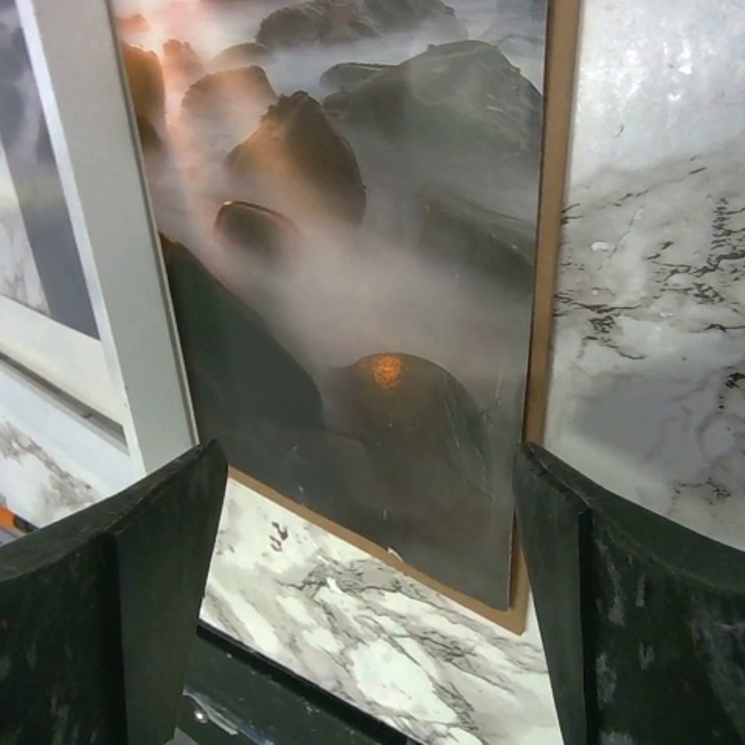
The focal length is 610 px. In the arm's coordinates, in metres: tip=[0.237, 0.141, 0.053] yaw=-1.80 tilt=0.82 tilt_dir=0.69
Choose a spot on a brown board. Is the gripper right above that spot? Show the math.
Brown board: at (351, 154)
Spot straight below the gripper: (455, 403)
Offset right in the picture ≈ -0.033 m
Offset up in the picture ≈ 0.067 m
Picture right, in the arm's axes = (cos(yaw), sin(yaw)) = (cos(-1.80), sin(-1.80)) = (-0.227, -0.974)
Picture up, in the arm's axes = (-sin(yaw), cos(yaw)) = (0.974, -0.227)
Move = offset right × picture right + offset up × picture up = -0.033 × (-0.227, -0.974) + 0.067 × (0.974, -0.227) = (0.073, 0.017) m
Target = tip + move = (0.237, 0.141) + (0.073, 0.017) = (0.310, 0.158) m
Length of the move = √(0.073² + 0.017²) = 0.075 m
Lined up (within 0.02 m)? 0.075 ≥ 0.02, so no
